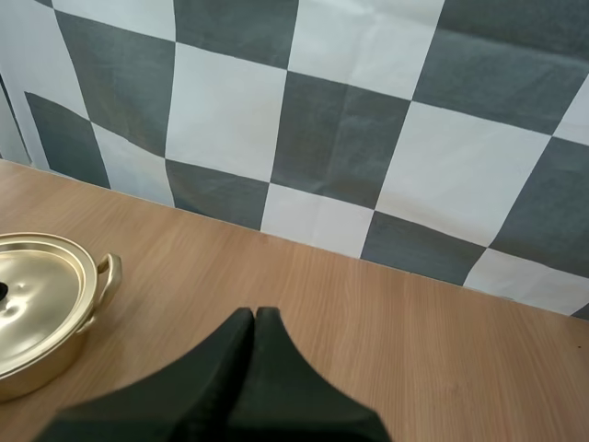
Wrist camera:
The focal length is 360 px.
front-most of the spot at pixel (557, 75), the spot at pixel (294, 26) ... the spot at pixel (557, 75)
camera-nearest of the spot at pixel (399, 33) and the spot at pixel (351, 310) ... the spot at pixel (399, 33)
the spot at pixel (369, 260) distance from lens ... 54.0 centimetres
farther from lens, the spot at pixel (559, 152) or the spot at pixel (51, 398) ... the spot at pixel (559, 152)
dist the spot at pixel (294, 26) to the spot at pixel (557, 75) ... 28.5 centimetres
